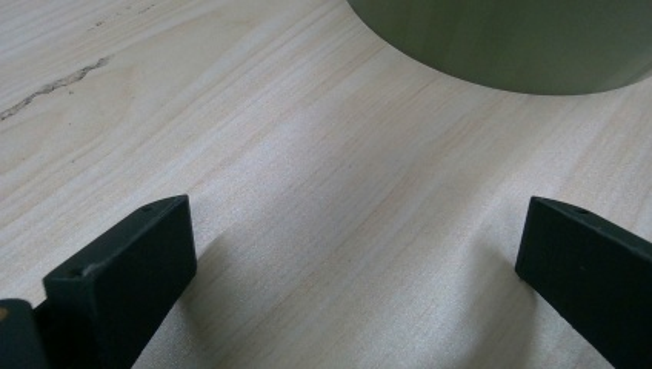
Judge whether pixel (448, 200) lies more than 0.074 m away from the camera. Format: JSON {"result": true}
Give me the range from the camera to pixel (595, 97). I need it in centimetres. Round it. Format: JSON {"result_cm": 12}
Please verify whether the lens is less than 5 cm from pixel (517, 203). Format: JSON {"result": false}
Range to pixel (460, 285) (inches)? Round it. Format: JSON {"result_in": 4}
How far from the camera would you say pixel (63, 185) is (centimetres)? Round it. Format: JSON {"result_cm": 11}
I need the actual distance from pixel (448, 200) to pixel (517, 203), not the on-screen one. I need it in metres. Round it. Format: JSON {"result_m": 0.02}
